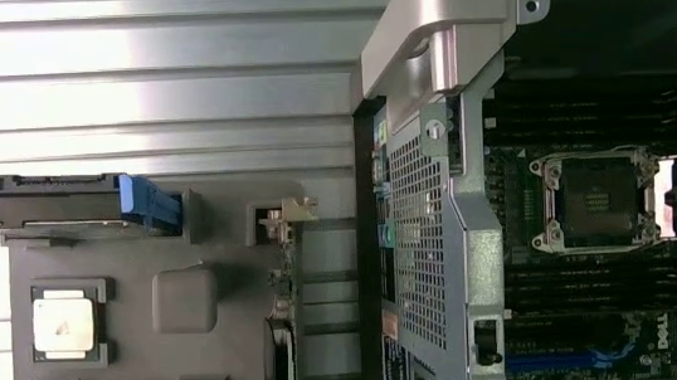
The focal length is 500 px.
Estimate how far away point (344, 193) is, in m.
0.379
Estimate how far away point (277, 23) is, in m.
0.372
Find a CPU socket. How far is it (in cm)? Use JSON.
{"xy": [598, 194], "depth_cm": 36.3}
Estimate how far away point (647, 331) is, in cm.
37.0
